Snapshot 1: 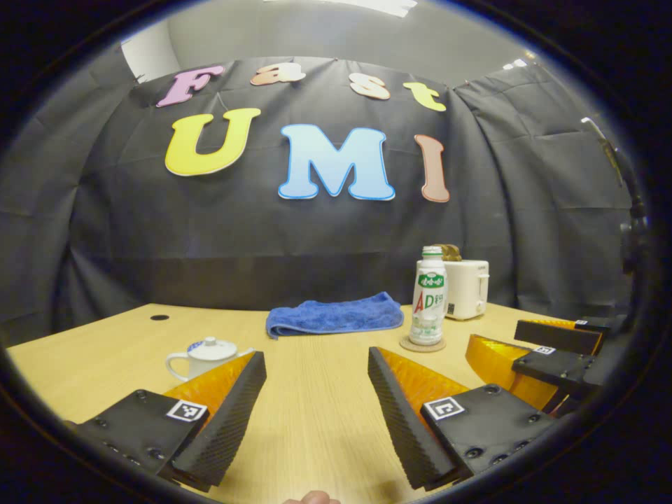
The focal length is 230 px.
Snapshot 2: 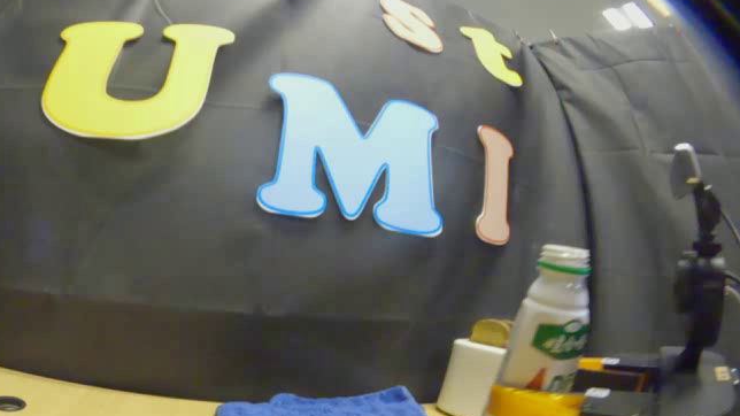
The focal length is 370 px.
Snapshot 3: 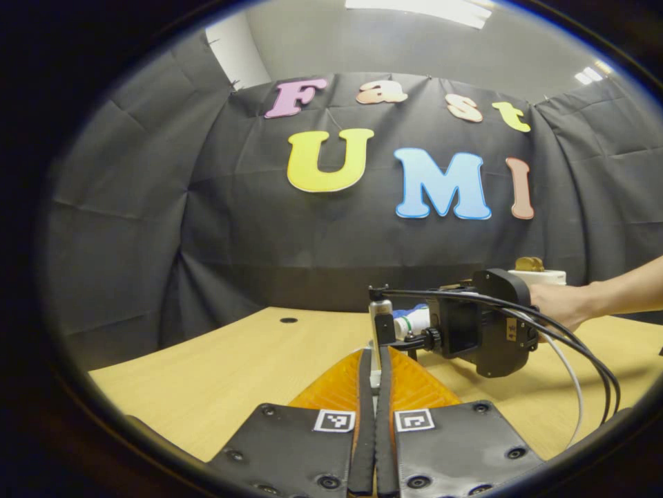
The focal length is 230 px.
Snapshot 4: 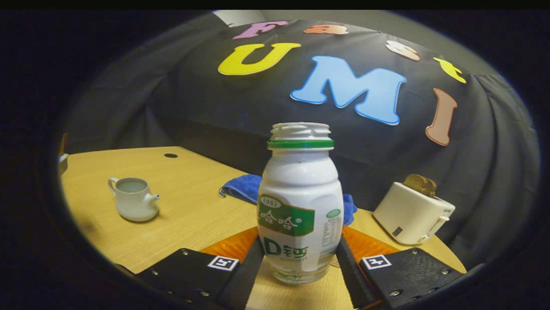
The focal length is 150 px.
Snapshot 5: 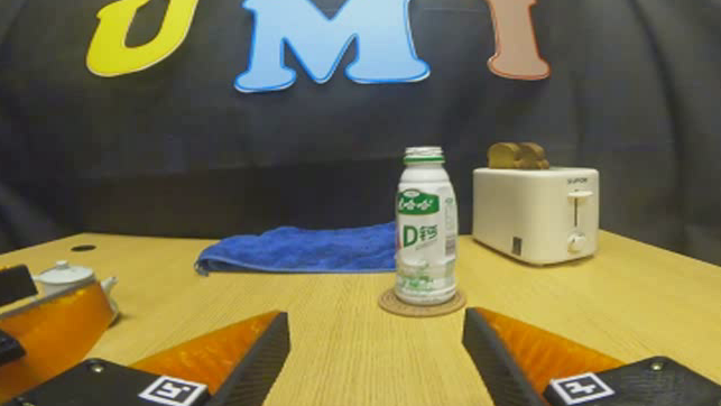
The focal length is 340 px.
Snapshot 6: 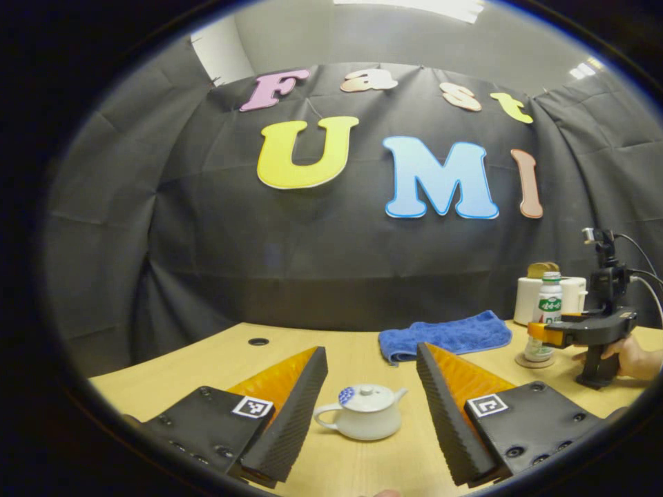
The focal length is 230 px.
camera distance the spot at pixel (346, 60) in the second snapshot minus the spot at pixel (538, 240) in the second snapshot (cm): -16.9
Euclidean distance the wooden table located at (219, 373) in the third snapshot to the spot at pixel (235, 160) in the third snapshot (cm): 86.2
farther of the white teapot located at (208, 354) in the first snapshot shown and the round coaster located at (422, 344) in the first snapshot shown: round coaster
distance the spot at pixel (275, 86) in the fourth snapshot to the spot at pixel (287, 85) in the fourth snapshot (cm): 4.3
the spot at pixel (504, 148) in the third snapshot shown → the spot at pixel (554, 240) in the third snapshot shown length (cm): 52.5
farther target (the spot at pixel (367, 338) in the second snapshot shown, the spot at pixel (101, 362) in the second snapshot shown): spot at pixel (367, 338) in the second snapshot shown
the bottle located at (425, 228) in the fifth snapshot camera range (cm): 33.7
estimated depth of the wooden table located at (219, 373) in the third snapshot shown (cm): 31.2
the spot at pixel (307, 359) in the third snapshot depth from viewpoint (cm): 40.4
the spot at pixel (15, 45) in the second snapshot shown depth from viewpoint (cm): 40.5
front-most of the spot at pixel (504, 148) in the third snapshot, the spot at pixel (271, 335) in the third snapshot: spot at pixel (271, 335) in the third snapshot
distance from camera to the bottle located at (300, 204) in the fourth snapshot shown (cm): 7.7
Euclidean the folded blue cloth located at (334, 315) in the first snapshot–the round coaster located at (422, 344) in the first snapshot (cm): 23.0
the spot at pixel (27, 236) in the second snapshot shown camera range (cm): 38.1
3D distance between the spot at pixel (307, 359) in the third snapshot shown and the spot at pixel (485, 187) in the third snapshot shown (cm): 86.2
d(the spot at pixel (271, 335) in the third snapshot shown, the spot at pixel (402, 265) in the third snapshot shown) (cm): 48.5
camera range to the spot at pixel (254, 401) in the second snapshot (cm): 52.3
